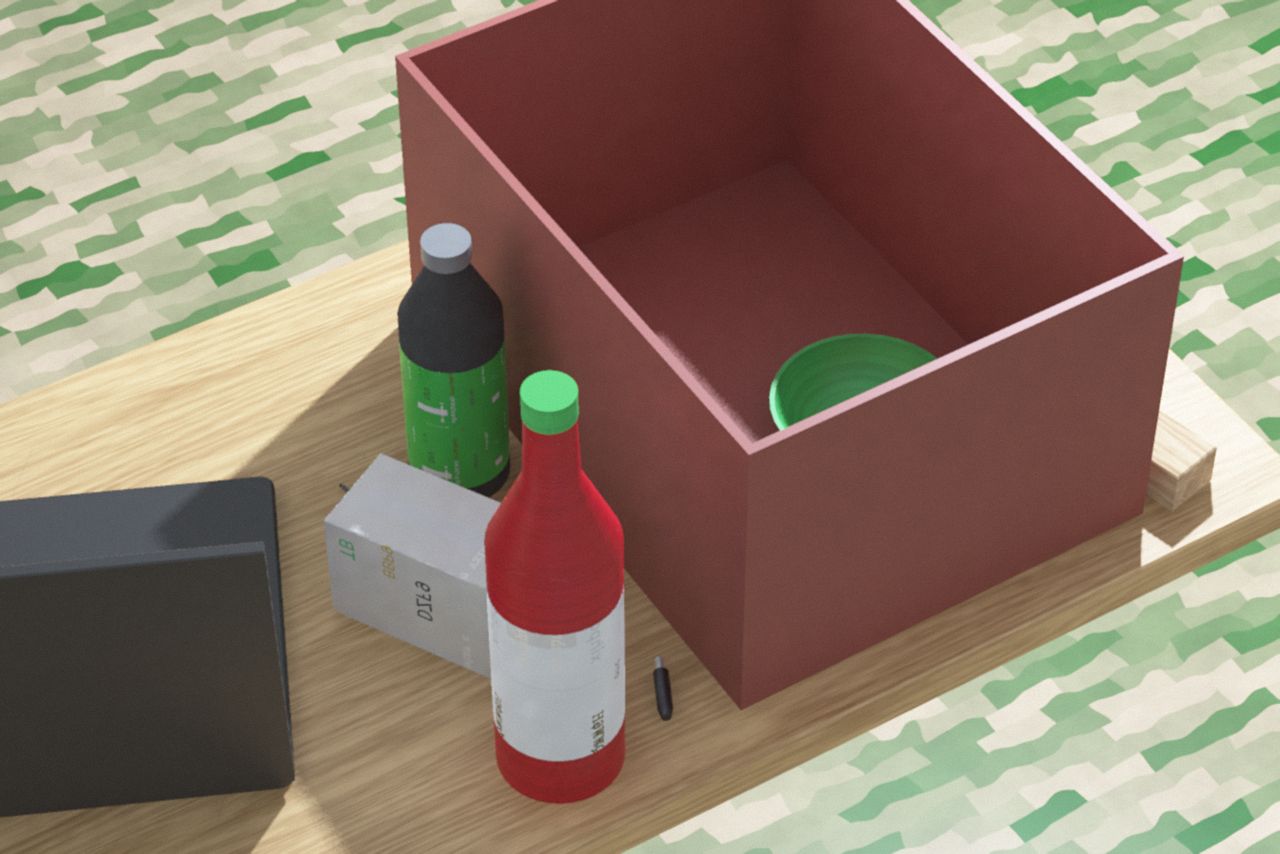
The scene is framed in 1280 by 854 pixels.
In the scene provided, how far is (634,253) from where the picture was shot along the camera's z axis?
220.8 cm

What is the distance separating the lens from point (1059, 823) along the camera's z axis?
2.81m

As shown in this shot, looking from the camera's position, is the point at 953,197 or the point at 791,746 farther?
the point at 953,197

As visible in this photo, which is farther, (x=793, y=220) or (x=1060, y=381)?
(x=793, y=220)

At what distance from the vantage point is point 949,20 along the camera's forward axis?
3.56 metres

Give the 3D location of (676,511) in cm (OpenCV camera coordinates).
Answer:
(2.1, 4.9, 190.2)

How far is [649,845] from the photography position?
2790mm

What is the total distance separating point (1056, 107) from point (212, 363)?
5.037ft

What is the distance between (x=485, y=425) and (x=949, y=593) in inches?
11.88

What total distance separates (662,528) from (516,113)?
1.058 feet

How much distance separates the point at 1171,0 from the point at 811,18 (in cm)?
151.5

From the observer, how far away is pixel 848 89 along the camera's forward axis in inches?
84.80

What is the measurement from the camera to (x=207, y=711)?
5.985 ft

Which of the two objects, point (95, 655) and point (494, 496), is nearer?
point (95, 655)

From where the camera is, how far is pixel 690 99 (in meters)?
2.18

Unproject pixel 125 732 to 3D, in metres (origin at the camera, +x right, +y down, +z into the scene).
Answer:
(-0.288, 0.171, 1.830)

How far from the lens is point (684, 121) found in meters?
2.19
